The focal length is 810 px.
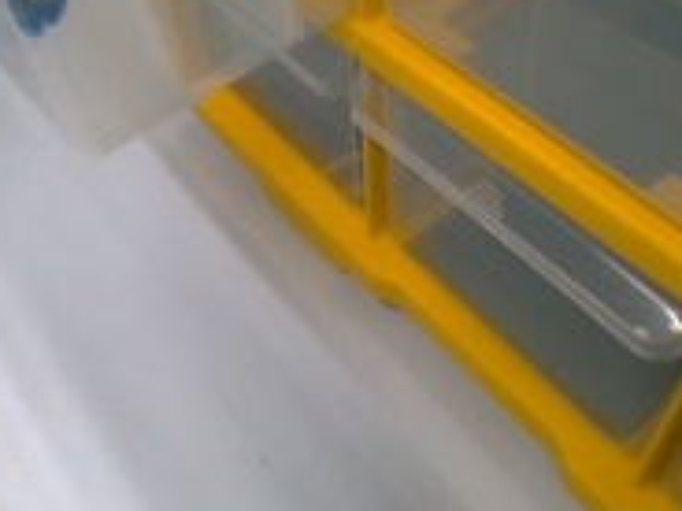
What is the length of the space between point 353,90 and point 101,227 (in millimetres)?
155

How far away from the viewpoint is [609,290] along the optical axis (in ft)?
0.640

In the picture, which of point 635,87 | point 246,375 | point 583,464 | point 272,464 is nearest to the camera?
point 635,87

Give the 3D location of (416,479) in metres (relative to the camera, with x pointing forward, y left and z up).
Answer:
(0.272, -0.024, -0.074)

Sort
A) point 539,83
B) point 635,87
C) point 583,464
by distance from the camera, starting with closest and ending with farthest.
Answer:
point 635,87 → point 539,83 → point 583,464

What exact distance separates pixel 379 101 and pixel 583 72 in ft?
0.237

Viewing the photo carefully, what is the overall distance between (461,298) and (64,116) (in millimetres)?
152

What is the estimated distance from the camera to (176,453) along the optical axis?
0.921ft

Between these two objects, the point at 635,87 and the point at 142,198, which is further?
the point at 142,198

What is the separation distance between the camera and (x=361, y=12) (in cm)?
22.7

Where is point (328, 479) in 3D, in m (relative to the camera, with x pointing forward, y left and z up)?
(0.273, 0.005, -0.075)

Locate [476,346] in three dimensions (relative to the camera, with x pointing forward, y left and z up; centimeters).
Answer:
(27.6, -4.4, -3.0)

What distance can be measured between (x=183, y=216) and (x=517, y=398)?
0.164 m

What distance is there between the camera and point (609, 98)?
17.7 cm

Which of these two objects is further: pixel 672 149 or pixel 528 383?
pixel 528 383

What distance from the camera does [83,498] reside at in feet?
0.890

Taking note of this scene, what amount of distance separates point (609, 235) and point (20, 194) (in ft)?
0.901

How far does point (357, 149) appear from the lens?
0.941 ft

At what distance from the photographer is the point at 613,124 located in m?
0.179

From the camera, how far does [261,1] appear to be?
208 mm

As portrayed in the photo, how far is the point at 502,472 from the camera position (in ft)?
0.895

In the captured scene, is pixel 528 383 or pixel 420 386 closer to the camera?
pixel 528 383

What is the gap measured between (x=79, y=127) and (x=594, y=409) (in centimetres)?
17.0
